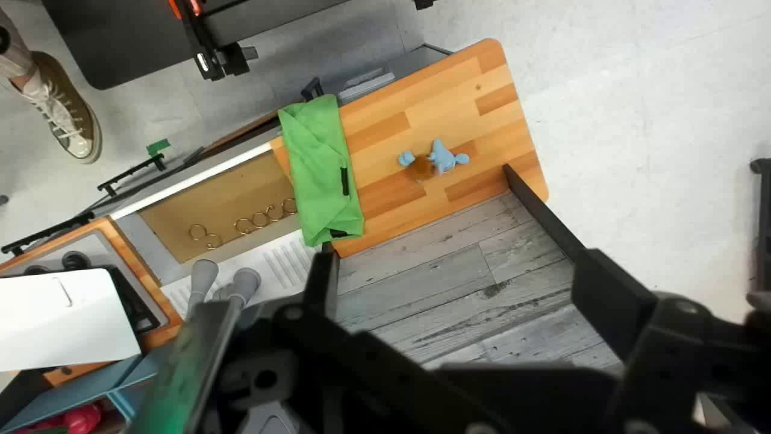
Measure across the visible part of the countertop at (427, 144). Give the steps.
Real size ≈ 28.8 cm
Endpoints: (352, 166), (524, 117)
Apparent size = √((524 - 352)² + (166 - 117)²) = 179 px
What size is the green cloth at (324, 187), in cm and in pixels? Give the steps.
Real size ≈ 23.7 cm
Endpoints: (305, 102), (336, 240)
Apparent size = √((336 - 305)² + (240 - 102)²) = 141 px
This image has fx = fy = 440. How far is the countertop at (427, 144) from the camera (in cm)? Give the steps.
Distance from the camera = focal length × real size / apparent size = 440 × 28.8 / 179 = 70.8 cm
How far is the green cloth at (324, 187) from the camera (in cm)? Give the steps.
Distance from the camera = focal length × real size / apparent size = 440 × 23.7 / 141 = 74.0 cm
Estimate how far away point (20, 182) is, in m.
1.378
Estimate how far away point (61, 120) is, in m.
1.115
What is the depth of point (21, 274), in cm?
80.6
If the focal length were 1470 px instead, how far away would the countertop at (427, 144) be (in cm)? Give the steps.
Distance from the camera = focal length × real size / apparent size = 1470 × 28.8 / 179 = 236.5 cm
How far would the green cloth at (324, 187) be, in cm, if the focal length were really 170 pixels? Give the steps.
Distance from the camera = focal length × real size / apparent size = 170 × 23.7 / 141 = 28.6 cm
